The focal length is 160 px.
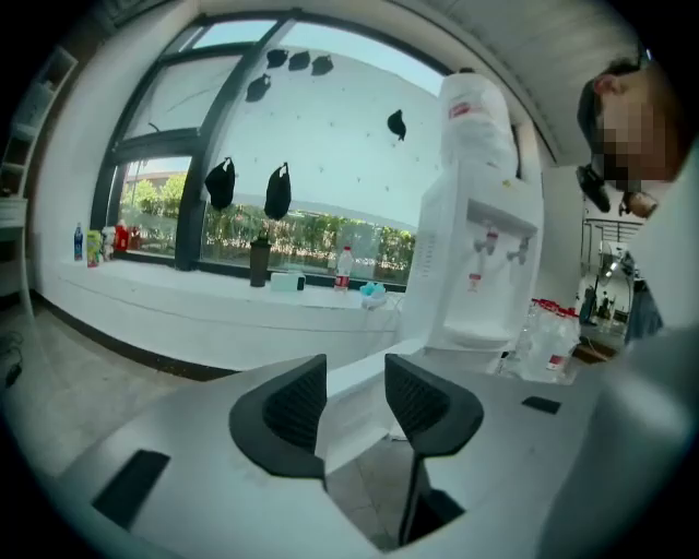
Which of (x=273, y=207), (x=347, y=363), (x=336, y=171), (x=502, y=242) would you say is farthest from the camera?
(x=336, y=171)

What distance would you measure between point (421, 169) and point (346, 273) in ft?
2.800

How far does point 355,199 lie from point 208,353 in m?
0.991

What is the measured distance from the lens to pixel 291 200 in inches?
30.00

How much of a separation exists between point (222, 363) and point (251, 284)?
337 mm

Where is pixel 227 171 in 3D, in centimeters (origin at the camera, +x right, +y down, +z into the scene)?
(-62.4, -53.3, 62.1)

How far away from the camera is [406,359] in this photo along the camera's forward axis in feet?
0.315

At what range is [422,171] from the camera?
930mm

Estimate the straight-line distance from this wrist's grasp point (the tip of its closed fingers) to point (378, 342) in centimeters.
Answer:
60.2

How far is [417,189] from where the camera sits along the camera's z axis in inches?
37.26

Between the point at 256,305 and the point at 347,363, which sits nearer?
the point at 256,305

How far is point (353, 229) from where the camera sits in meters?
0.899

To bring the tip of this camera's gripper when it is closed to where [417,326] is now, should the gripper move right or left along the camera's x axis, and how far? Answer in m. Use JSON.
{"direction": "right", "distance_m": 0.175}

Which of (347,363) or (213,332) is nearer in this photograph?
(213,332)

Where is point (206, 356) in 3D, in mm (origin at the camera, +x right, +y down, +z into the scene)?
(-544, 292, 463)

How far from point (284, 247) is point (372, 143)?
2.613 feet

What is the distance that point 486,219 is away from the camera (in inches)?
12.07

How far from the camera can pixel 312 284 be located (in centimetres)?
82.5

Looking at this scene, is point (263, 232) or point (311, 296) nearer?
point (311, 296)

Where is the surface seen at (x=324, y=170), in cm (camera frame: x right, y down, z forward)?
(-14.9, -57.8, 78.7)

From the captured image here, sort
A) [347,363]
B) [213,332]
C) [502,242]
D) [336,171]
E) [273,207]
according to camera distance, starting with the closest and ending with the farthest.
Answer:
[502,242]
[213,332]
[347,363]
[273,207]
[336,171]

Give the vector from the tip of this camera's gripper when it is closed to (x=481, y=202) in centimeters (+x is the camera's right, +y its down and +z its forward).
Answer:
(27.6, -22.2, 18.3)

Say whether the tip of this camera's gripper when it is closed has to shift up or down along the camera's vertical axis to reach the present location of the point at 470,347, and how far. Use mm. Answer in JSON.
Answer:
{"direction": "down", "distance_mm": 118}

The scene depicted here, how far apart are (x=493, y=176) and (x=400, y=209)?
69.4cm

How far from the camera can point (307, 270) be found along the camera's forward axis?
34.15 inches

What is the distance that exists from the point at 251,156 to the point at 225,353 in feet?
3.024

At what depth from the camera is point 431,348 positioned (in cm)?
36.1
